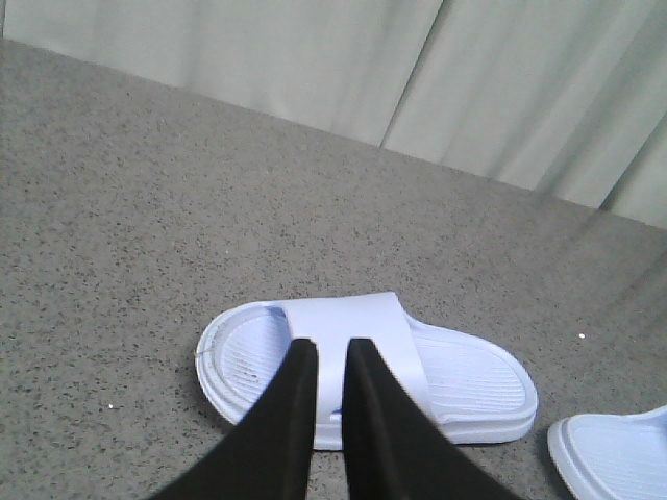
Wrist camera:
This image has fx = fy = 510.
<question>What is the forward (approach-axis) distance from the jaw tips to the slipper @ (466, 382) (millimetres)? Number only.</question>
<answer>191</answer>
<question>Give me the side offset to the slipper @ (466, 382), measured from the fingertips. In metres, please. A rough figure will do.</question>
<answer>right 0.09</answer>
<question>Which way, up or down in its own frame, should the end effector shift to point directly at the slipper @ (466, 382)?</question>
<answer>down</answer>
